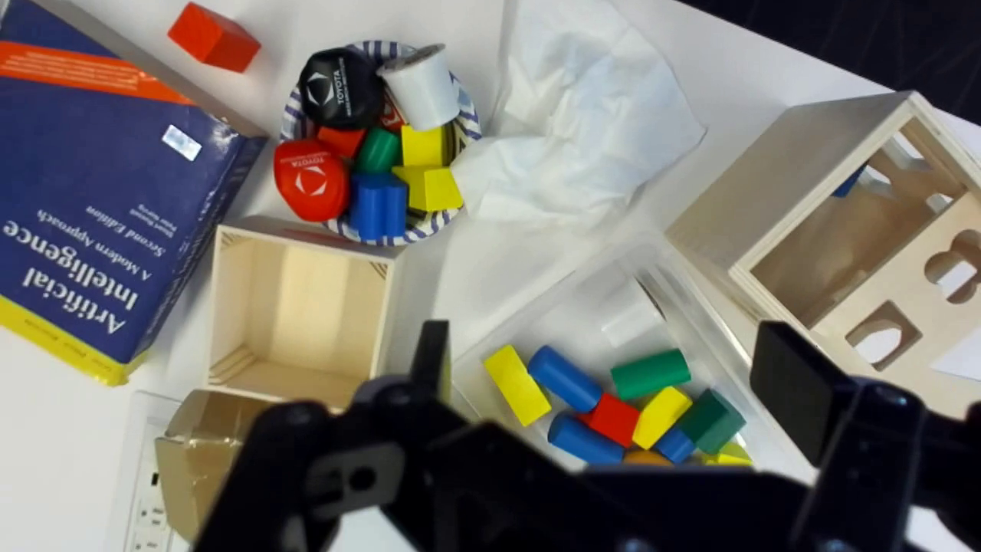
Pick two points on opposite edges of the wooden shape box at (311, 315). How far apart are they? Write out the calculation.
Real size ≈ 13.3 cm
Edges: (212, 296), (390, 331)
Apparent size = √((390 - 212)² + (331 - 296)²) = 181 px
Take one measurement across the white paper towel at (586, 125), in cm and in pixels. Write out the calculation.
Real size ≈ 15.2 cm
Edges: (499, 95), (679, 157)
Apparent size = √((679 - 499)² + (157 - 95)²) = 190 px
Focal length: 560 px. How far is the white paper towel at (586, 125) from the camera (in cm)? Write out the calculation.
Depth = focal length · real size / apparent size = 560 · 15.2 / 190 = 44.8 cm
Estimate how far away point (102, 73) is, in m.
0.393
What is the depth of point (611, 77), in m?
0.422
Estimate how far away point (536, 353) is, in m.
0.466
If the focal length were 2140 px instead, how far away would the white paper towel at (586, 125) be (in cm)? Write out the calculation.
Depth = focal length · real size / apparent size = 2140 · 15.2 / 190 = 171.2 cm
